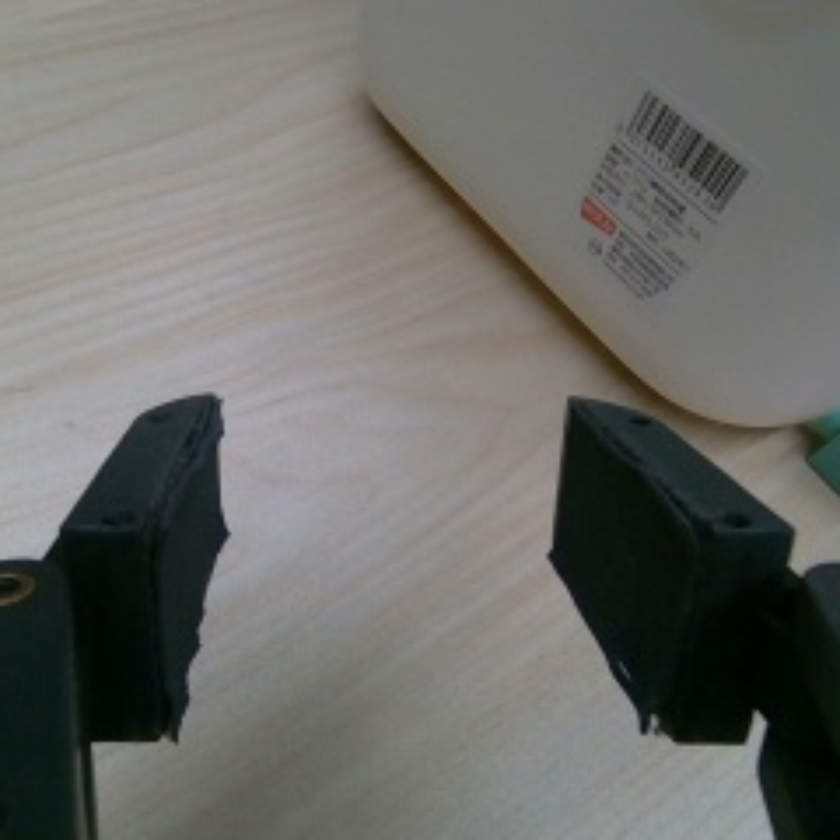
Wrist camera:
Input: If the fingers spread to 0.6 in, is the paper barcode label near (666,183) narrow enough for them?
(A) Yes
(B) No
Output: B
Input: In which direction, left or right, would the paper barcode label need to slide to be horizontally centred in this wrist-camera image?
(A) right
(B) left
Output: B
